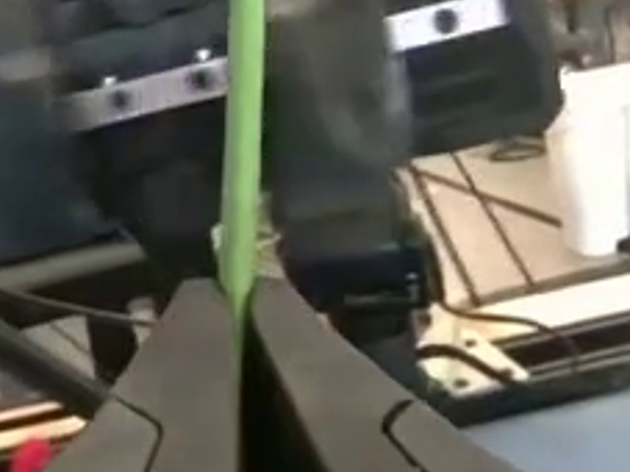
From the camera, the surface at (537, 204) is more distant than the surface at (317, 54) by 132.8 in.
The estimated depth of the surface at (131, 428) from the camera is 2.7 in.
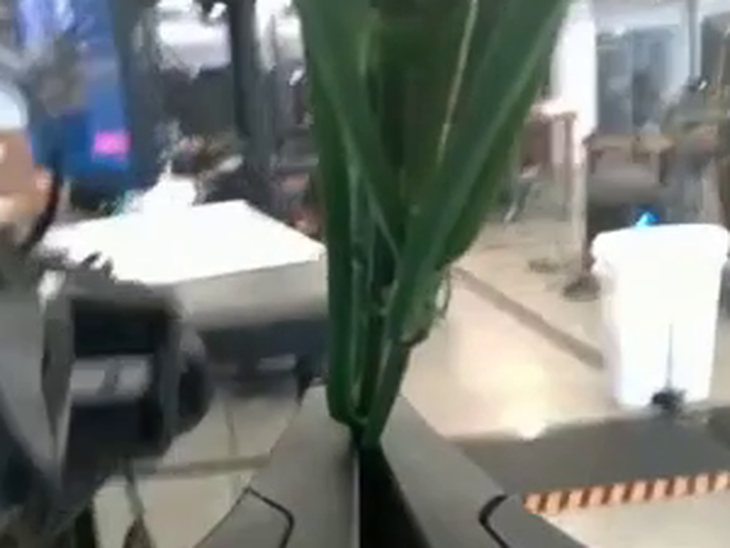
From the camera, the surface at (709, 439) is more distant than the stem at (405, 120) by 98.2 in.
The estimated depth of the surface at (643, 488) from the camera is 90.6 in.
